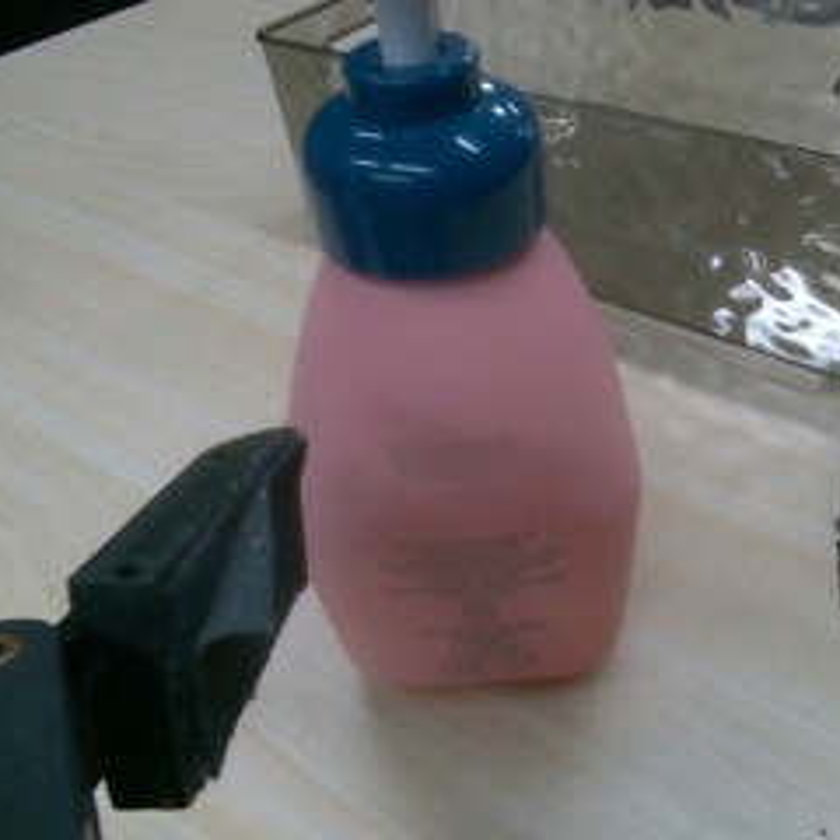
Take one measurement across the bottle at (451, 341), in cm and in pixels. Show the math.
Physical size ≈ 5.4 cm
Endpoints: (295, 360), (601, 324)
Size in the image = √((601 - 295)² + (360 - 324)²) = 308 px
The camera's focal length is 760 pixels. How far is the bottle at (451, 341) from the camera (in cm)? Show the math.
Depth = focal length × physical size / size in the image = 760 × 5.4 / 308 = 13.3 cm
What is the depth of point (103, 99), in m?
0.465
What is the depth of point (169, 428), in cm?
25.8
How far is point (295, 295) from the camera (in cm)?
30.8
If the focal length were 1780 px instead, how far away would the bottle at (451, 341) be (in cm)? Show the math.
Depth = focal length × physical size / size in the image = 1780 × 5.4 / 308 = 31.2 cm
